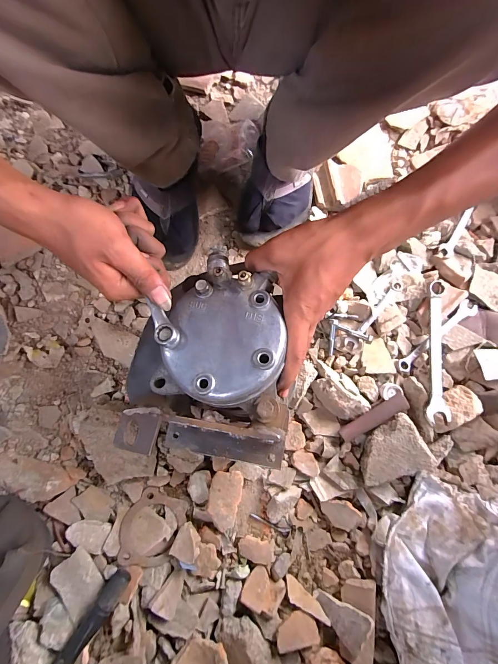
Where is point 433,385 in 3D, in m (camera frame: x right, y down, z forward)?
(0.256, 0.074, 0.436)

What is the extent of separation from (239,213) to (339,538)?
19.33 inches

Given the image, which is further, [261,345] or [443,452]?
[443,452]

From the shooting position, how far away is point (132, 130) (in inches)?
12.12

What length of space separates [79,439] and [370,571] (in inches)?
16.93

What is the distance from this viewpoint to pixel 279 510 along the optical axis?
1.393 ft

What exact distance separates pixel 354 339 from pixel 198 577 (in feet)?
1.268

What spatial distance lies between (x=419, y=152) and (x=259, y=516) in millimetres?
646

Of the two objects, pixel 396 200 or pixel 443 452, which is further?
pixel 443 452

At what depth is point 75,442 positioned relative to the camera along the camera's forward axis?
17.35 inches

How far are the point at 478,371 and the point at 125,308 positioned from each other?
52.6cm

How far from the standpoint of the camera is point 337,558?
0.433m

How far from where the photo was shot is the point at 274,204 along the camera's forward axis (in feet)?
1.538

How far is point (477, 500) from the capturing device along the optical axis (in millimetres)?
408

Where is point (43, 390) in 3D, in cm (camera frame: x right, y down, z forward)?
(-30.1, 8.6, 46.0)

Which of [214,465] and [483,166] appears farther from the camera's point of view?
[214,465]

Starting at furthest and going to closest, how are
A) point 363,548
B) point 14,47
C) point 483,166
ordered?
1. point 363,548
2. point 483,166
3. point 14,47

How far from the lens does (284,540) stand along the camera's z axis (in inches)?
17.14

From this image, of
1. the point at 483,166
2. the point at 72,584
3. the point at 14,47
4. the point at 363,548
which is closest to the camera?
the point at 14,47

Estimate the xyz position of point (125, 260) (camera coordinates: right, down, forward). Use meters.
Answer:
(-0.099, -0.057, 0.253)

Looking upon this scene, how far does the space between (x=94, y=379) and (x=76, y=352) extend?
50 millimetres

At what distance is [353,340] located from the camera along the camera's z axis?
1.510ft

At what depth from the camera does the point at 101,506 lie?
422 mm
